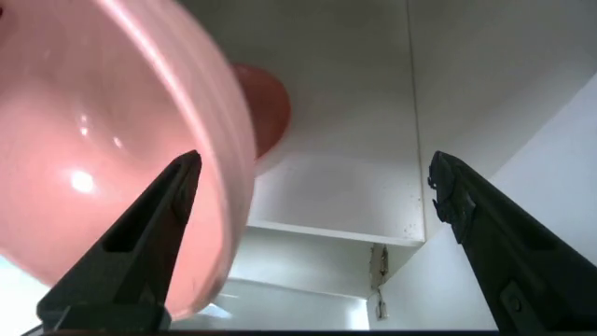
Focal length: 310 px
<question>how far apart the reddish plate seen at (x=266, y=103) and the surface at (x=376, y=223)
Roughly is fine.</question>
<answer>18 cm</answer>
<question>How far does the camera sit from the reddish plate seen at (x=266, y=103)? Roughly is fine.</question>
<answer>35 cm</answer>
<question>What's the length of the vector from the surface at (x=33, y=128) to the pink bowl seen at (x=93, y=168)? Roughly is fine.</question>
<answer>3 cm</answer>
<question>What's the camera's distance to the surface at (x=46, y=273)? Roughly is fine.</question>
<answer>14 cm</answer>
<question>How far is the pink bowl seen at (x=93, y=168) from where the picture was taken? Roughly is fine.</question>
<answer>16 cm</answer>
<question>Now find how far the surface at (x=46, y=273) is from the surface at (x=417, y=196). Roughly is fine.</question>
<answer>28 cm</answer>
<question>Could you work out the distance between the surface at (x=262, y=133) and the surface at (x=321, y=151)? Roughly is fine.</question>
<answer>7 cm</answer>
